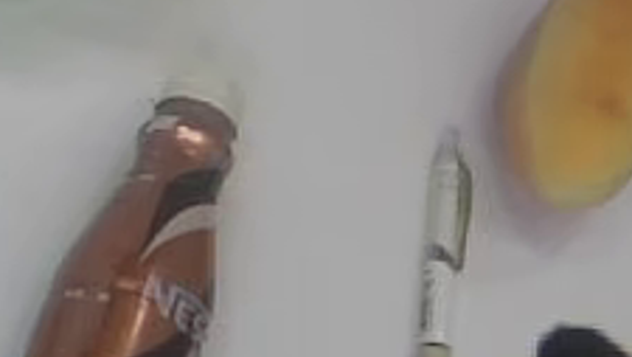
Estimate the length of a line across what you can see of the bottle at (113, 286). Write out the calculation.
Actual size ≈ 5.4 cm
Endpoints: (59, 268), (209, 318)
Size in pixels = √((209 − 59)² + (318 − 268)²) = 158 px
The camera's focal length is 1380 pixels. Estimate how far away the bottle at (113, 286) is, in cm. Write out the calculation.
Distance from the camera = focal length × actual size / size in pixels = 1380 × 5.4 / 158 = 47.2 cm
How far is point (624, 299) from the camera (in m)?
0.541
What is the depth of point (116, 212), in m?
0.487
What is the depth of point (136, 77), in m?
0.568
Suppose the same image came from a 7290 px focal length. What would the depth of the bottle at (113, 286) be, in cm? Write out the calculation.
Distance from the camera = focal length × actual size / size in pixels = 7290 × 5.4 / 158 = 249.2 cm
